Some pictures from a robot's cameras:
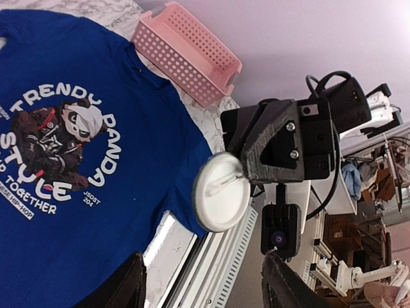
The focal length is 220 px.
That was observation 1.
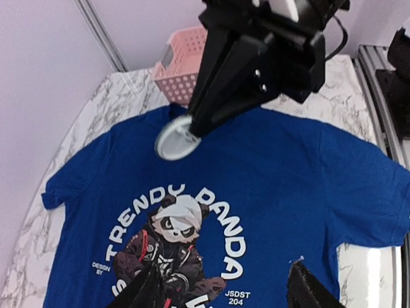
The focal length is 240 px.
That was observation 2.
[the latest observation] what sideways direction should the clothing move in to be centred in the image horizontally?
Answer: left
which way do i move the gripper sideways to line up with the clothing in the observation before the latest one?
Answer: left
